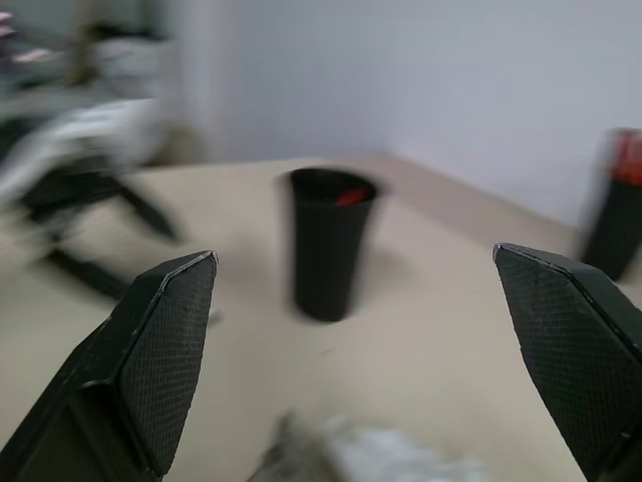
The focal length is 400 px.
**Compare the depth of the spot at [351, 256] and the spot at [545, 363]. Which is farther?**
The spot at [351, 256]

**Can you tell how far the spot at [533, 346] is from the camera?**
3.3 in

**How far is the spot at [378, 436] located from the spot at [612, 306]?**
8.0 in

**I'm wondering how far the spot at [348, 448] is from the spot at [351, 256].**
5.6 in

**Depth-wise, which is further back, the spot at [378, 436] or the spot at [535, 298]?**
The spot at [378, 436]

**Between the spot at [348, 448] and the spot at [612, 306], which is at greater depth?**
The spot at [348, 448]

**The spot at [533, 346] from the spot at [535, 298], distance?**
0.4 in

